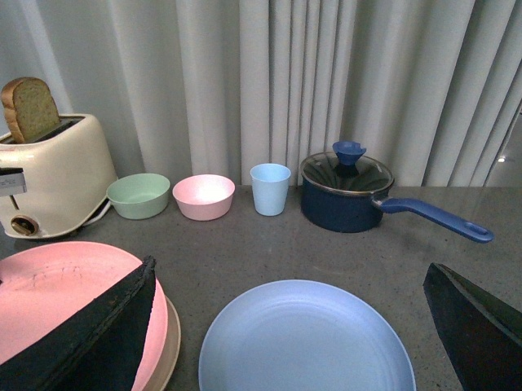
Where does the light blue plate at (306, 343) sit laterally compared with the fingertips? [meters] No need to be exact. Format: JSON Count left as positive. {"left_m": -0.04}
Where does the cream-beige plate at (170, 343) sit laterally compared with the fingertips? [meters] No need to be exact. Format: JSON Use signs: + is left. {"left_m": 0.11}
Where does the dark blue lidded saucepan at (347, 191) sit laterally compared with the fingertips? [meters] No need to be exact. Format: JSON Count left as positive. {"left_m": -0.13}
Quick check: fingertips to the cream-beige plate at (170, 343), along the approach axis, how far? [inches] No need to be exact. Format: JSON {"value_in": 6}
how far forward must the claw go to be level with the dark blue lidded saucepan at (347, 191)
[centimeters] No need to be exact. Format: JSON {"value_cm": 39}
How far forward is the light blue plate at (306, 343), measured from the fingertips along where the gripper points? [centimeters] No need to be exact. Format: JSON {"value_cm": 17}
